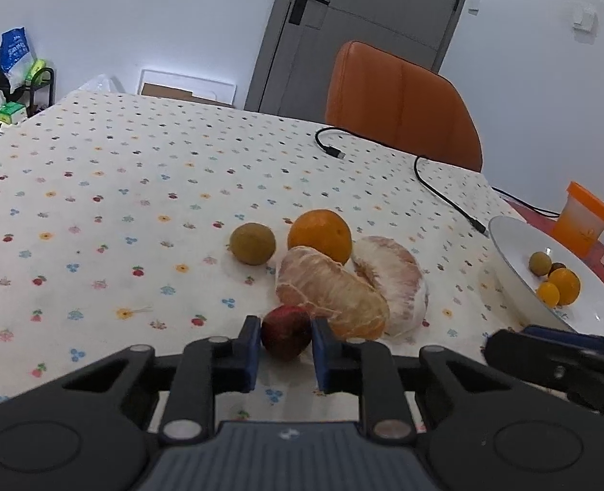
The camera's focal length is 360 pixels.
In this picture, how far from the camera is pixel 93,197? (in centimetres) Pixel 93,197 sits about 22 centimetres away.
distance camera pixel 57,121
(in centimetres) The camera is 30 centimetres from pixel 57,121.
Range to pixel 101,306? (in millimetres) It's about 154 millimetres away.
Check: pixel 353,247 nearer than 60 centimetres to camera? yes
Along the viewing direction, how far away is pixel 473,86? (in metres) Roughly 1.35 metres.
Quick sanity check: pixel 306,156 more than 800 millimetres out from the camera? no
